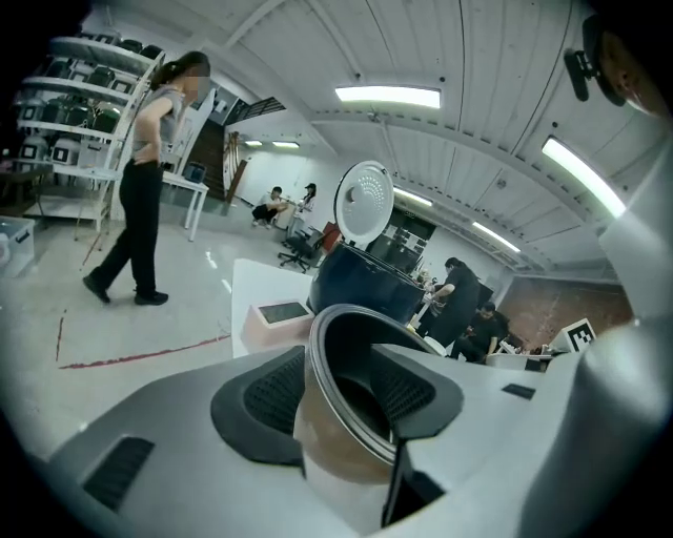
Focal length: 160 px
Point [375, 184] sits 47.2 centimetres from the camera.
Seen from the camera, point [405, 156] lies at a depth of 259.7 centimetres.
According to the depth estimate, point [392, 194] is 53.0 centimetres from the camera.
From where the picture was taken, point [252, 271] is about 47.3 centimetres away.
